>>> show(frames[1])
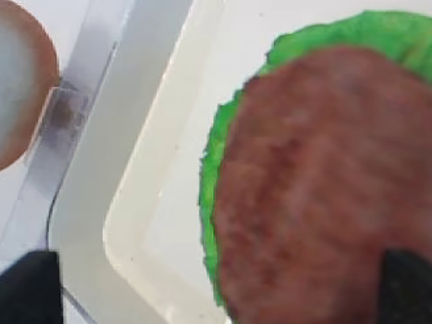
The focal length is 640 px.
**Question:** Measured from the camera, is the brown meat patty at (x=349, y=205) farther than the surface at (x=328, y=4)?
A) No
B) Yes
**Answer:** A

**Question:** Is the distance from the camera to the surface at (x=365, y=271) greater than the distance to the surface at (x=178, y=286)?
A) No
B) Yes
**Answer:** A

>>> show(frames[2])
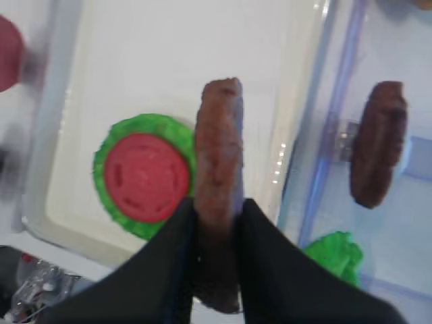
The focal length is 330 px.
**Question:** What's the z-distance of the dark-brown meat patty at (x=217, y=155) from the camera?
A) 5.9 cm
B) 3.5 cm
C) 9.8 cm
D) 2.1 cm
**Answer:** C

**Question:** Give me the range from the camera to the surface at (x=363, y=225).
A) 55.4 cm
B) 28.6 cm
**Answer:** B

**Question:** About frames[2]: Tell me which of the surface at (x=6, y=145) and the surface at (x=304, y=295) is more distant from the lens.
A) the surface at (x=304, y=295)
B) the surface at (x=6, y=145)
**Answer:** B

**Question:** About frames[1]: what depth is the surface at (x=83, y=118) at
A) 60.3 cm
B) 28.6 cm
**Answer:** B

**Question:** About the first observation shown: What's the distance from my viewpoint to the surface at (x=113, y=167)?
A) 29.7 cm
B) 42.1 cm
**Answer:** A

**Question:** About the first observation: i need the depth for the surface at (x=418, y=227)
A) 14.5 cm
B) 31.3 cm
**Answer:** A

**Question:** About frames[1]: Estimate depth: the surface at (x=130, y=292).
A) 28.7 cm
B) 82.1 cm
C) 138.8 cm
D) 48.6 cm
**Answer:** A

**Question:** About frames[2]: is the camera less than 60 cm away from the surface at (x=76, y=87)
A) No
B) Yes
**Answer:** B

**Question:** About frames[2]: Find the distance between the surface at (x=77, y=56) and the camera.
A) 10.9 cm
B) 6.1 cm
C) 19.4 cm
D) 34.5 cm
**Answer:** D

